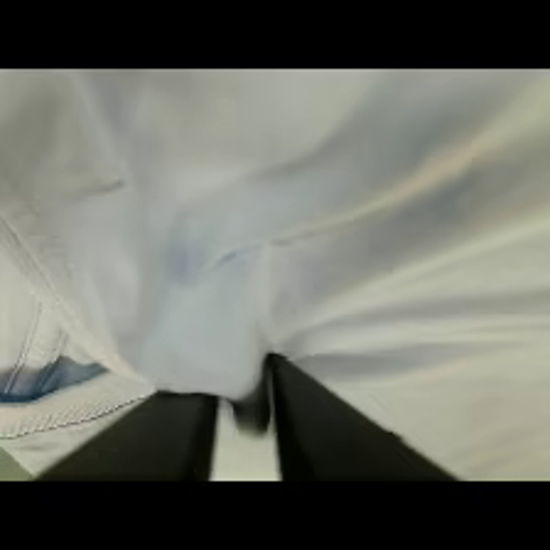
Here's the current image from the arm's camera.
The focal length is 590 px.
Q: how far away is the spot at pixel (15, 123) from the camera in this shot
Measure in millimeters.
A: ~144 millimeters
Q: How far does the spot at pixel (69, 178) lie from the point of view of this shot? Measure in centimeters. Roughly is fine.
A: ~16 centimeters
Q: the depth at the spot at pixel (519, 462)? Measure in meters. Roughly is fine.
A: ~0.30 meters
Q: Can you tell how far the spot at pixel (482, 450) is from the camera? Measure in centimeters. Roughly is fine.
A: ~29 centimeters
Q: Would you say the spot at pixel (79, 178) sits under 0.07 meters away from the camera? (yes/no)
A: no
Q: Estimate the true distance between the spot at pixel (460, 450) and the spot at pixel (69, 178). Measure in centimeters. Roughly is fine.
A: ~22 centimeters
